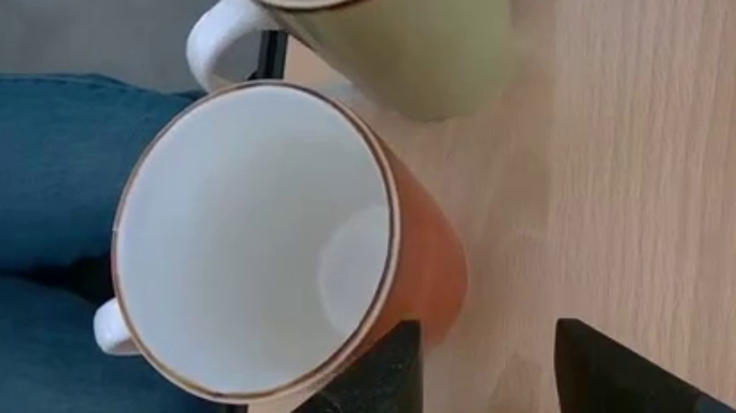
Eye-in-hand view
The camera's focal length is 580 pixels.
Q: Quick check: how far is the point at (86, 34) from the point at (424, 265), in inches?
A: 76.2 inches
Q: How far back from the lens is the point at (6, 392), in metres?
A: 0.518 metres
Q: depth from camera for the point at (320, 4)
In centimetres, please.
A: 17.6 centimetres
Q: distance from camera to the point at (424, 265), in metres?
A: 0.174 metres
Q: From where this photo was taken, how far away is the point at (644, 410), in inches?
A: 2.5 inches
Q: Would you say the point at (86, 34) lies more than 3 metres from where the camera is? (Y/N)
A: N
